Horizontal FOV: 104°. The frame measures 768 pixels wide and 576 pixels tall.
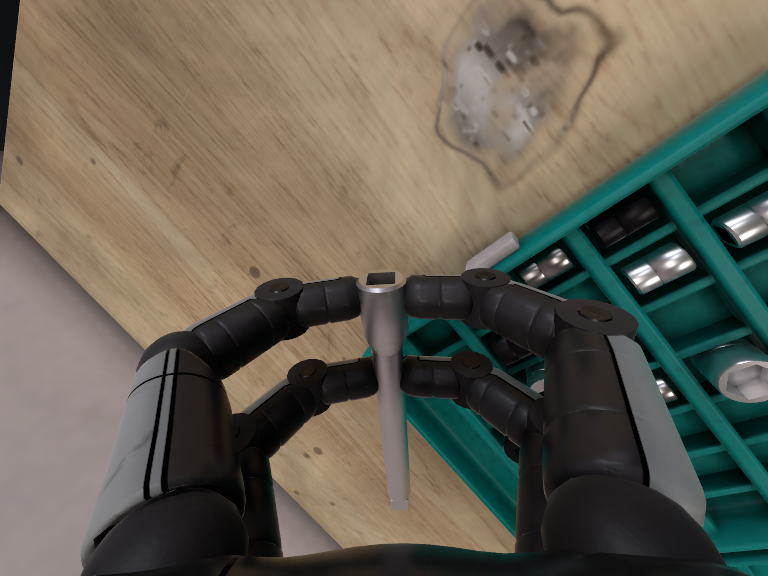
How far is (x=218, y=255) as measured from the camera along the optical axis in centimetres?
28.9

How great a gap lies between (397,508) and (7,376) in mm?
410

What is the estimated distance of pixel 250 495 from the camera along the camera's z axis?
77mm

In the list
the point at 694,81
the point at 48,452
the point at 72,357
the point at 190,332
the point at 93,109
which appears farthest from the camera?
the point at 72,357

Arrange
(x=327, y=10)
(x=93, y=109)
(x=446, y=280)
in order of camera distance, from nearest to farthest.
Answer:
(x=446, y=280), (x=327, y=10), (x=93, y=109)

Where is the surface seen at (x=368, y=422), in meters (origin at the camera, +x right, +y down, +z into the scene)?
(-0.016, 0.140, 0.313)

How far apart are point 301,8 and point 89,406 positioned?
1.418 ft

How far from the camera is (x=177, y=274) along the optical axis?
0.32 metres

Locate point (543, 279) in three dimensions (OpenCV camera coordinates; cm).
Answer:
(9.3, -0.5, 17.6)

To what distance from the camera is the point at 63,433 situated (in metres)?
0.31

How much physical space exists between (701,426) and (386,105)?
11.53 inches

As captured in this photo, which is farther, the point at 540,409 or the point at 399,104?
the point at 399,104

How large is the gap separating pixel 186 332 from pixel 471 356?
9.8 cm

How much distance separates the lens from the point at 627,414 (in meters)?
0.05

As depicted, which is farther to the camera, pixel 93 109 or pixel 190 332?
pixel 93 109

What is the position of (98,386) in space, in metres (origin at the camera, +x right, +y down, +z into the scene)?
(-0.327, 0.113, 0.345)

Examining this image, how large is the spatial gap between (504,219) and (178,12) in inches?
10.60

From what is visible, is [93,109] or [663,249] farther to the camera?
[93,109]

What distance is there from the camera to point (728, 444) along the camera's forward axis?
18.1 centimetres

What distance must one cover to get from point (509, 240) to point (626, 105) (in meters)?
0.09

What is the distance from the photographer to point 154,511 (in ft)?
0.13

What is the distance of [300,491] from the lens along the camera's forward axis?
16.00 inches

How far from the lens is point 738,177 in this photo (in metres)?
0.14
